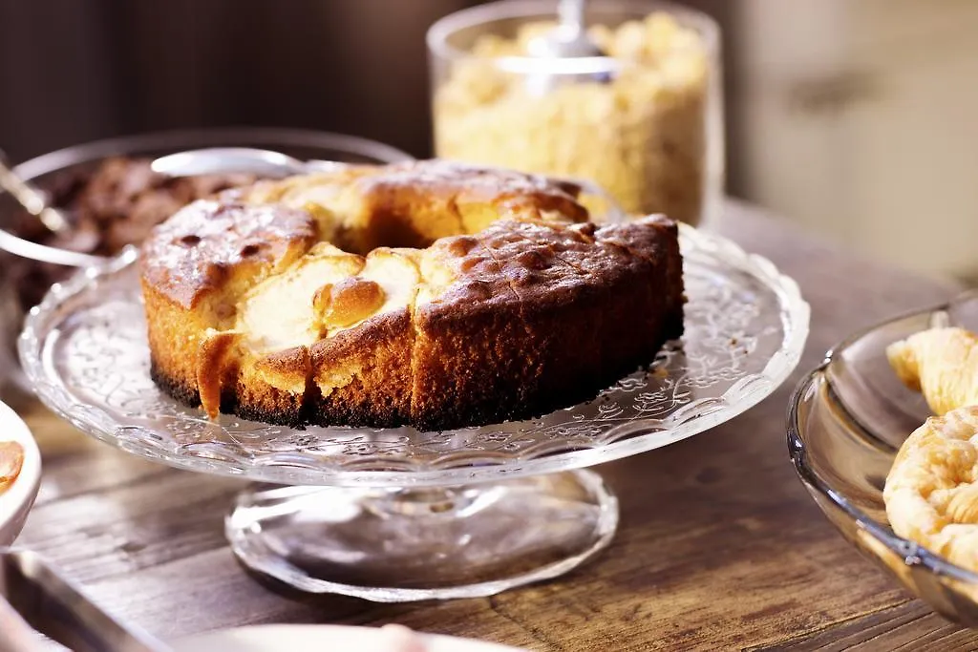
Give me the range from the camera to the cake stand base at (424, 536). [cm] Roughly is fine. 83 cm
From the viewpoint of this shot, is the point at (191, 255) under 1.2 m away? yes
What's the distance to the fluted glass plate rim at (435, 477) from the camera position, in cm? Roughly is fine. 72 cm
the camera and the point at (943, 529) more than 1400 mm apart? no
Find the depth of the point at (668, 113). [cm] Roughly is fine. 106 cm
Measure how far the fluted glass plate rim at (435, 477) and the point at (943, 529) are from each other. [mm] 185 mm
